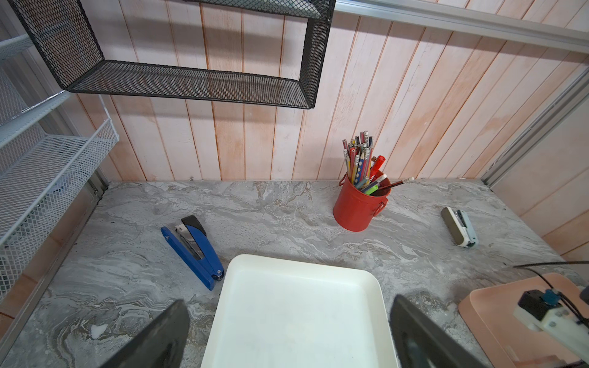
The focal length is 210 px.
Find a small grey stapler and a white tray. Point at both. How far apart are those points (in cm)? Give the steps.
Small grey stapler: pixel (457, 220), depth ≈ 50.3 cm
White tray: pixel (299, 315), depth ≈ 34.4 cm
Gap across the image ≈ 41.3 cm
Depth gap = 50.3 − 34.4 = 15.9 cm
Distance = √(gap across the image² + depth gap²) = √(41.3² + 15.9²) = 44.3 cm
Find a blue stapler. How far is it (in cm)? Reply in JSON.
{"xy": [193, 247], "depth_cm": 38.4}
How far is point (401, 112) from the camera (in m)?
0.515
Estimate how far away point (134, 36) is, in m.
0.347
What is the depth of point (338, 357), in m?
0.313
